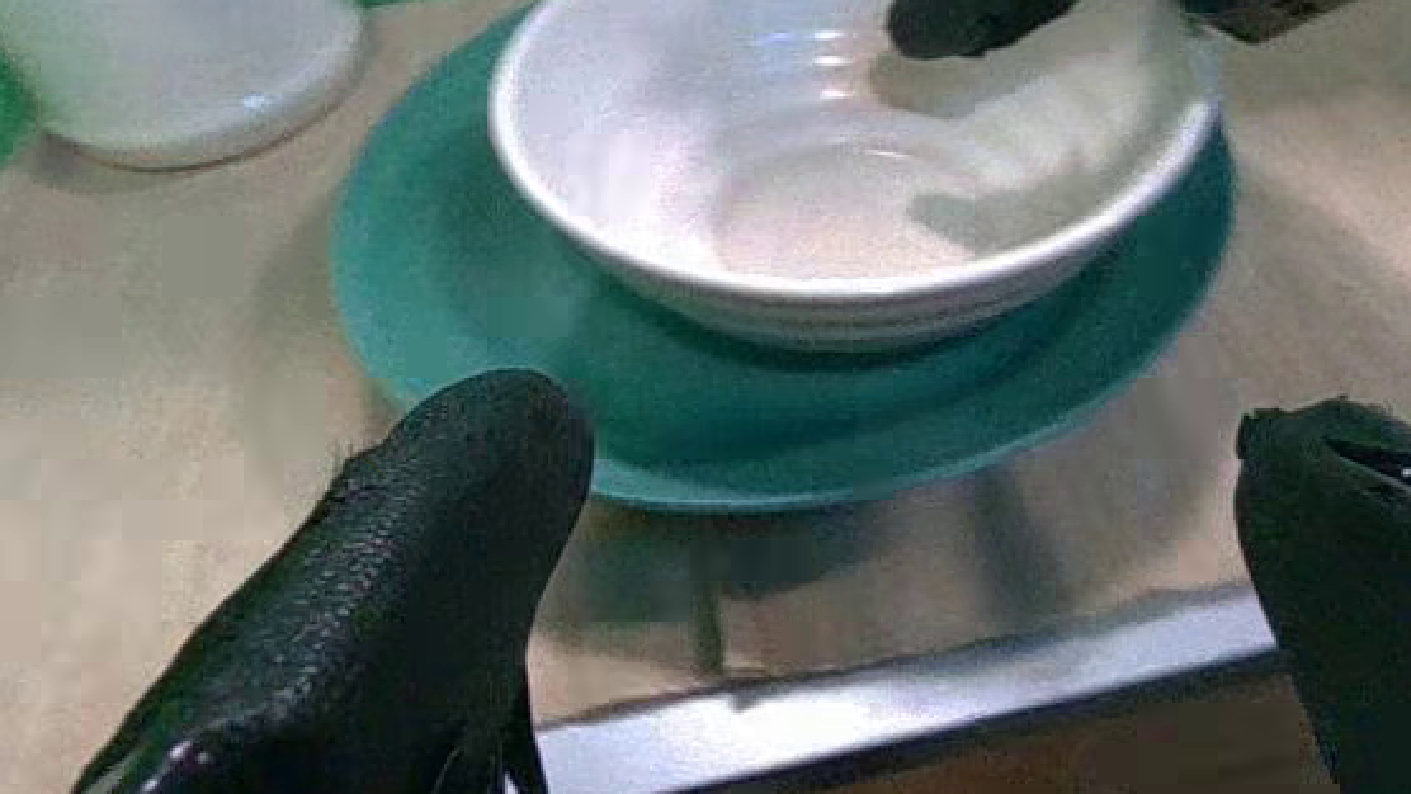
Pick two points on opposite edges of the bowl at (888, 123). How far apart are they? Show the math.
Actual size ≈ 14.5 cm
Edge pixels: (491, 123), (1214, 123)
Apparent size = 1214 − 491 = 723 px
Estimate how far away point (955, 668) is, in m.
0.192
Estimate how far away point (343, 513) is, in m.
0.070
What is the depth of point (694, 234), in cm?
25.2
